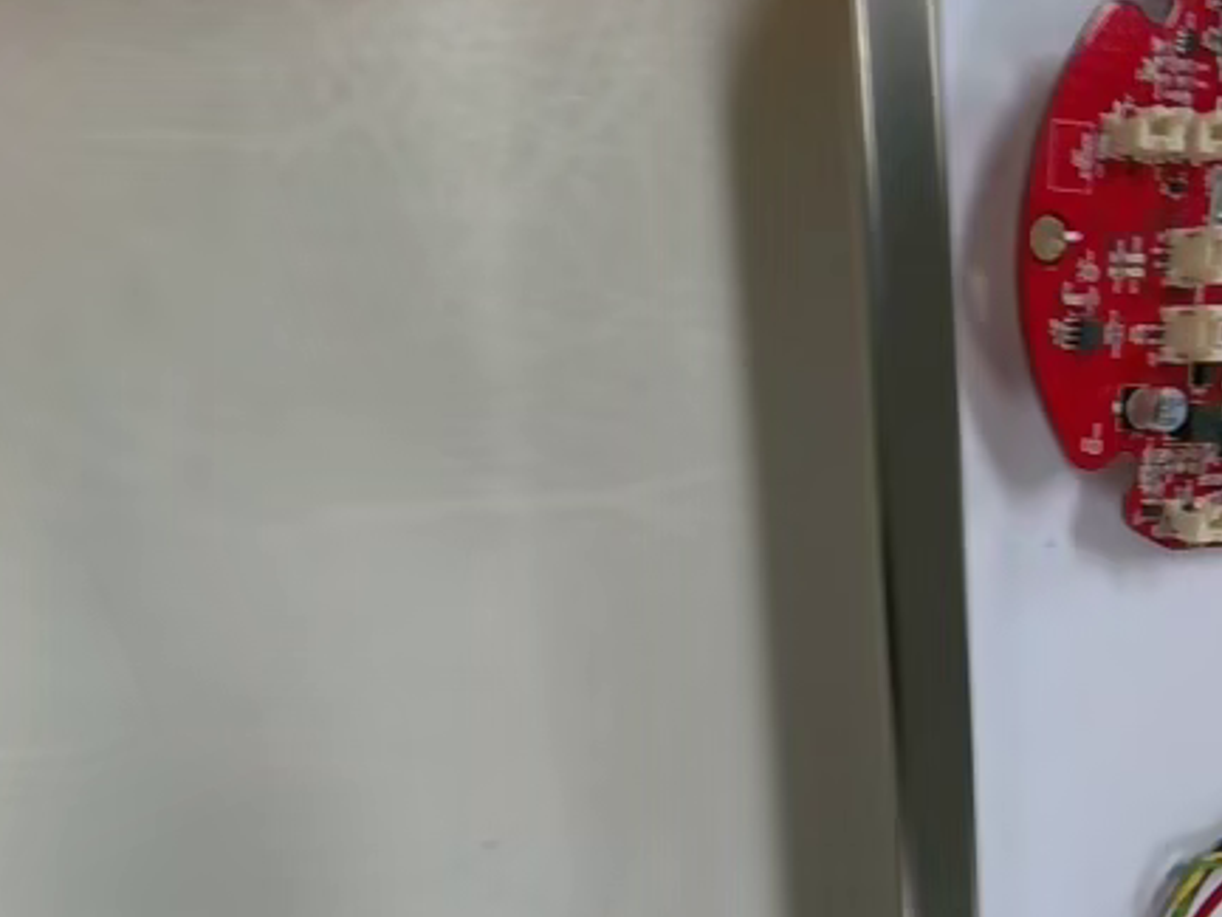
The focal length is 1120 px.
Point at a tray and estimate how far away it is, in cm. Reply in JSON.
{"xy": [890, 492], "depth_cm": 16.6}
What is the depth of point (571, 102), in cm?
15.5
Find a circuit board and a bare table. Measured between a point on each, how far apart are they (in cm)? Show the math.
Circuit board: pixel (1141, 241), depth ≈ 15.8 cm
Bare table: pixel (382, 379), depth ≈ 15.5 cm
Difference across the image ≈ 11.0 cm
Depth difference = 15.8 - 15.5 = 0.3 cm
Straight-line distance = √(difference across the image² + depth difference²) = √(11.0² + 0.3²) = 11.0 cm
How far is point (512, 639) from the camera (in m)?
0.164
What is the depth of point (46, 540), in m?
0.147
